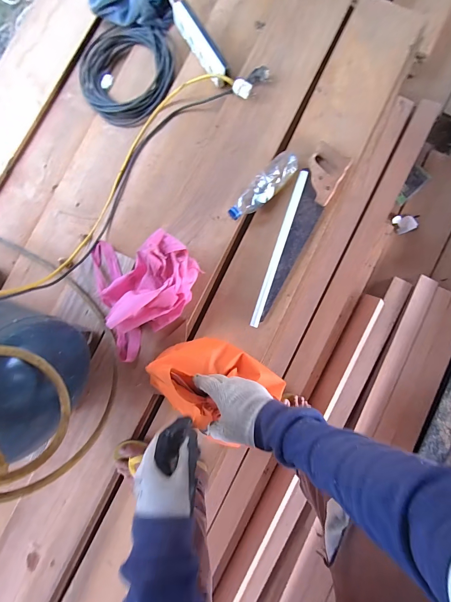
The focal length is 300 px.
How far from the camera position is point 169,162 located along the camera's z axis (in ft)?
2.795

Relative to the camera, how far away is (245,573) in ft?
3.297

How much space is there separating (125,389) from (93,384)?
93 mm

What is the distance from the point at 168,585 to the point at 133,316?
49.7 centimetres

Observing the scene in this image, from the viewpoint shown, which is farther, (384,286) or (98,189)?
(384,286)

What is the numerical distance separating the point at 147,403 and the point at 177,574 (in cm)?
50.8

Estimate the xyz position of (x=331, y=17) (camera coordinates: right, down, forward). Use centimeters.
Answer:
(30.1, -80.8, 85.5)

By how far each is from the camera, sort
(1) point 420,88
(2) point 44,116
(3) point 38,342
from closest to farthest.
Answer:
1. (3) point 38,342
2. (2) point 44,116
3. (1) point 420,88

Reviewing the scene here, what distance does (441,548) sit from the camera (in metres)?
0.244

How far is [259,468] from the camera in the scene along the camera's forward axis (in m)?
1.025

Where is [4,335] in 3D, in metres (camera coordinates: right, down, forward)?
(-0.380, 0.060, 0.516)

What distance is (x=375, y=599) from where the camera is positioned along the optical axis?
1.336 feet

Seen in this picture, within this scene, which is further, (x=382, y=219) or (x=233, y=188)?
(x=382, y=219)

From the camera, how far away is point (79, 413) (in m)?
0.798

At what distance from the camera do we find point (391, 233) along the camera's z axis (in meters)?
1.083

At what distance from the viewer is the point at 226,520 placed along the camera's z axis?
1.005 meters

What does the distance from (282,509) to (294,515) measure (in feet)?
0.156

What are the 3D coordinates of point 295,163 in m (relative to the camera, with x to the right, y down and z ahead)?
(0.183, -0.358, 0.783)

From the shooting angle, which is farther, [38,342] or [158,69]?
[158,69]

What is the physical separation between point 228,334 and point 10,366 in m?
0.458

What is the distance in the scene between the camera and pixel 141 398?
2.639 feet

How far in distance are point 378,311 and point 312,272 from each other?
0.264 metres

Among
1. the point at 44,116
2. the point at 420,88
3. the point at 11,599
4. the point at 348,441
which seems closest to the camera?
the point at 348,441
